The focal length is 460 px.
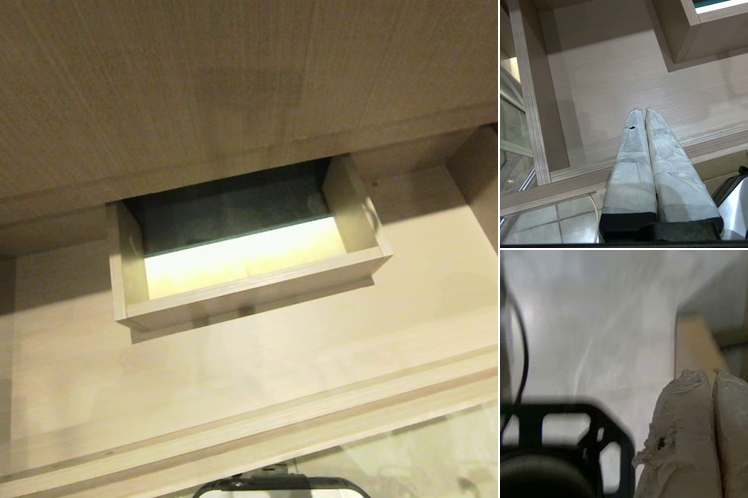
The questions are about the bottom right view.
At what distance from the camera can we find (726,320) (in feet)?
2.59

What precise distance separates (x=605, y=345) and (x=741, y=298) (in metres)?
0.24

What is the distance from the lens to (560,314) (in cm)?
74.2

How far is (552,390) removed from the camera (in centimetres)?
81.7

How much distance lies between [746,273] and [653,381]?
0.817ft

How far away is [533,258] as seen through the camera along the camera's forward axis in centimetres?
68.7

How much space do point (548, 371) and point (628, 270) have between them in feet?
0.72

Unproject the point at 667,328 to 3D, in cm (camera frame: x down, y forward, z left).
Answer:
(-7.6, 78.2, -7.5)

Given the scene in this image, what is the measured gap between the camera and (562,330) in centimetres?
75.8

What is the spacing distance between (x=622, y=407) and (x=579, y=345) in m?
0.16

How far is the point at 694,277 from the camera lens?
73.8 cm

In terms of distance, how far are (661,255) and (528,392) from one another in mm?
329

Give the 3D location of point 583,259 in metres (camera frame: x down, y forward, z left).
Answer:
(-0.167, 0.697, 0.058)

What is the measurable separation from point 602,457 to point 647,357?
0.49 m

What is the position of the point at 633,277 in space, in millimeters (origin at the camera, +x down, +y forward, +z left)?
(-148, 724, -16)

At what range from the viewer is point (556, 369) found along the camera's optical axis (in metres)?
0.80

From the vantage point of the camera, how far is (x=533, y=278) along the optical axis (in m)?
0.70

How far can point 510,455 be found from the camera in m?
0.31
